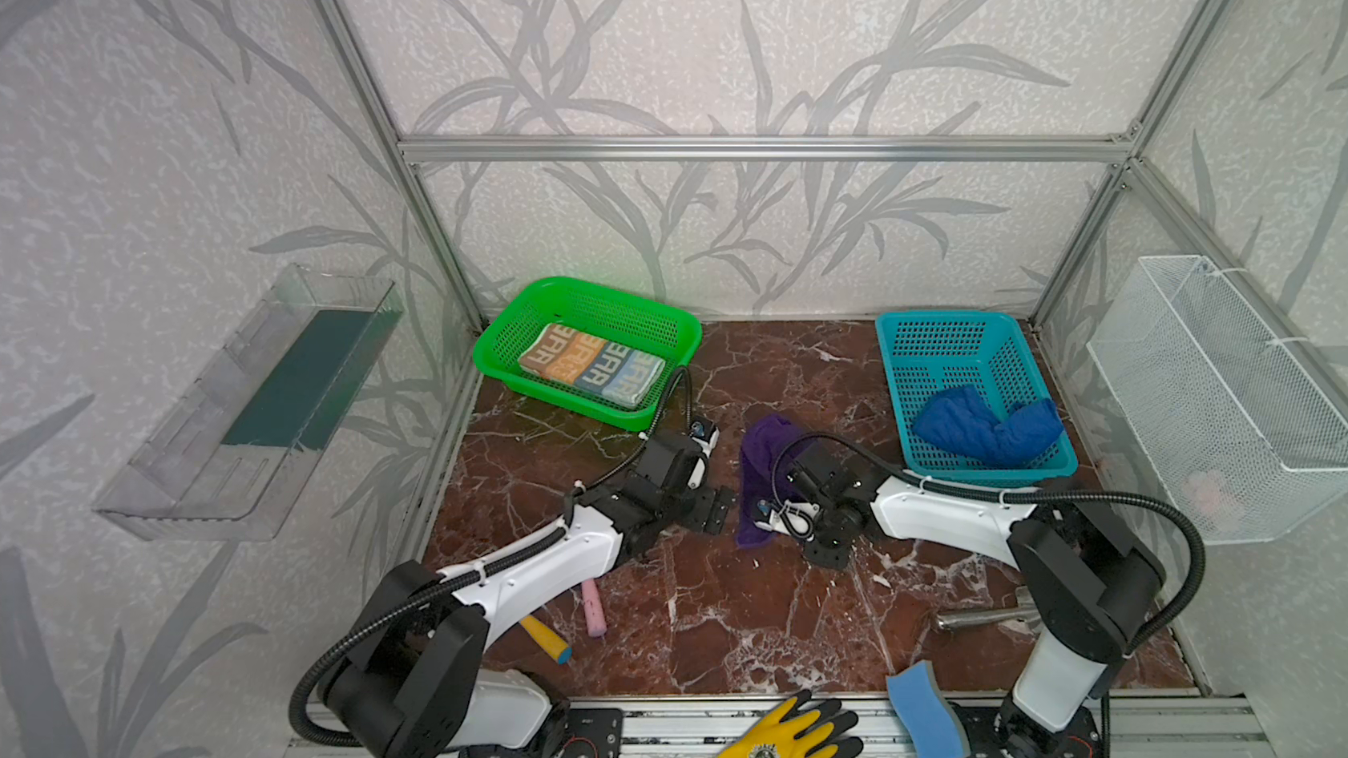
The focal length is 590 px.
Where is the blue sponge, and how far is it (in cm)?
(934, 726), 71.9 cm
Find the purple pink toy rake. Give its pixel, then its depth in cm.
(597, 625), 83.2 cm
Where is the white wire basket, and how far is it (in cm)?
(1247, 425), 63.4 cm
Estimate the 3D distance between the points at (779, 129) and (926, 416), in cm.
56.2
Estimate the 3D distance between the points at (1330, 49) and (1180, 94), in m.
0.212
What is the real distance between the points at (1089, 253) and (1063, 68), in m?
0.365
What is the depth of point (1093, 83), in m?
0.911
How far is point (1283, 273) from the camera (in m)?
0.736
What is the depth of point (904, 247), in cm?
115.7
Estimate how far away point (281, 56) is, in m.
0.747
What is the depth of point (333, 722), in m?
0.436
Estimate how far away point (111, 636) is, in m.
0.548
